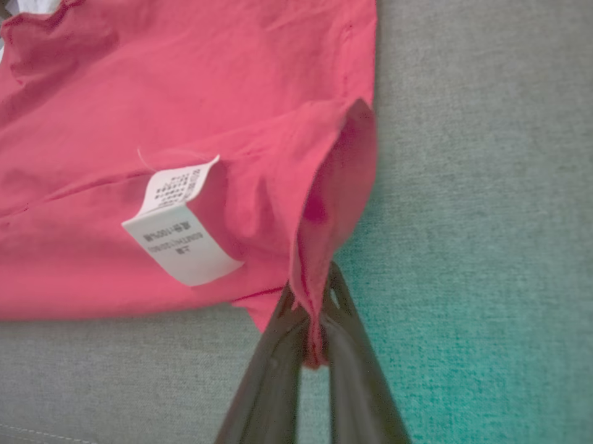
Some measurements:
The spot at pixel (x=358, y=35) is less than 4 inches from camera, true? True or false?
False.
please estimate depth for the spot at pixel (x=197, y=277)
It's about 4.3 inches away.
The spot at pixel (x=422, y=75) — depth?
5.2 inches, roughly.
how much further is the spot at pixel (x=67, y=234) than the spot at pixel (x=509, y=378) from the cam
The gap is 2.1 inches.
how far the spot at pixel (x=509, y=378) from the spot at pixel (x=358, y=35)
About 5.9 inches.
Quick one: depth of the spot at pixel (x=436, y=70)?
Approximately 5.1 inches.
